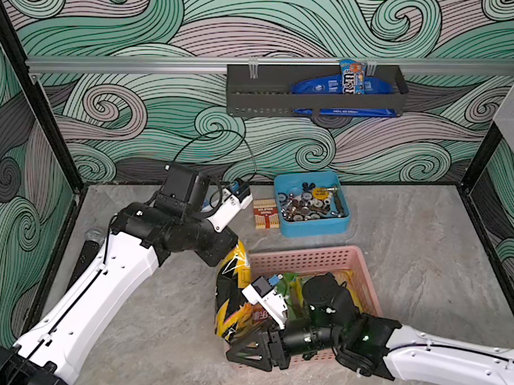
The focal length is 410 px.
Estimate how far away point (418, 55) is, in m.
0.973
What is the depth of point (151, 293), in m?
1.000
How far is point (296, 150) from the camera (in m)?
1.196
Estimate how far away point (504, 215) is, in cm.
110.2
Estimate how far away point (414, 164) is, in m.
1.231
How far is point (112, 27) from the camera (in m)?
0.931
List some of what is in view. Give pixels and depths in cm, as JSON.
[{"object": "black metal frame post", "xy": [30, 91], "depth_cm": 100.3}, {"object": "black right frame post", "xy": [483, 146], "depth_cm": 115.6}, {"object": "blue snack package on shelf", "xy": [351, 79], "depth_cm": 91.5}, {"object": "assorted small parts in tray", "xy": [312, 203], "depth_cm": 117.3}]
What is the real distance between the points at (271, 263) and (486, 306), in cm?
52.0
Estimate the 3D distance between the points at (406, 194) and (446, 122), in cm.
22.5
